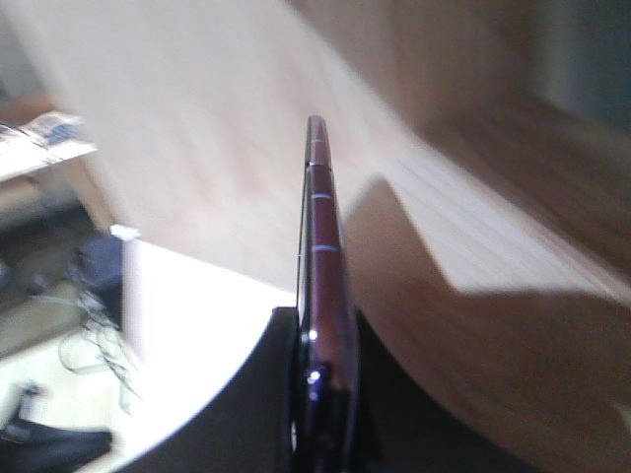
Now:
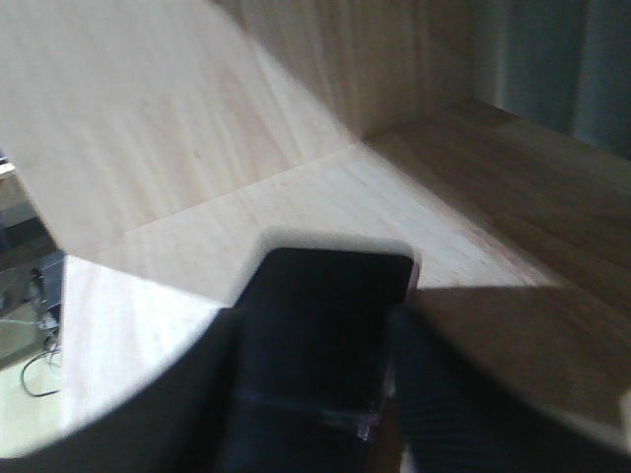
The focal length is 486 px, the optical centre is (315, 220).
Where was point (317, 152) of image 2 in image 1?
[371, 143]
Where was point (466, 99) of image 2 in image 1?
[523, 91]
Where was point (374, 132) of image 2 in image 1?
[427, 123]
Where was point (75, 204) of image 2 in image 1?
[139, 189]
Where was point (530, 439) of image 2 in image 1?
on the gripper
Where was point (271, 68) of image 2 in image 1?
[331, 59]
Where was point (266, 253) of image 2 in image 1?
hidden
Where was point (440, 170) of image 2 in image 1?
[496, 165]
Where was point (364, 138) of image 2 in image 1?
[416, 129]
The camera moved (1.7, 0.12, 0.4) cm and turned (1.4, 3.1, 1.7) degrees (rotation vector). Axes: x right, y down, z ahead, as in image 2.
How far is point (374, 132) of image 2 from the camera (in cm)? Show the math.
Same point in image 1: (427, 123)
Lens distortion: small
Without the rotation = (427, 123) rotated by (-1.4, -3.1, -1.7) degrees = (396, 133)
Parallax in x = 396 - 374 = 22 px
Pixels from centre = 396 - 315 = 81 px
Depth = (focal length * move right - pixels from centre * move ahead) / parallax = (486 * 1.7 - 81 * 0.4) / 22 = (826.2 - 32.4) / 22 = 793.8 / 22 = 36.1 cm
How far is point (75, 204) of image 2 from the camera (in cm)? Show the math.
Same point in image 1: (139, 189)
Lens distortion: small
Without the rotation = (139, 189) rotated by (-1.4, -3.1, -1.7) degrees = (108, 206)
Parallax in x = 108 - 75 = 33 px
Pixels from centre = 108 - 315 = -207 px
Depth = (focal length * move right - pixels from centre * move ahead) / parallax = (486 * 1.7 - (-207) * 0.4) / 33 = (826.2 - (-82.8)) / 33 = 909 / 33 = 27.5 cm
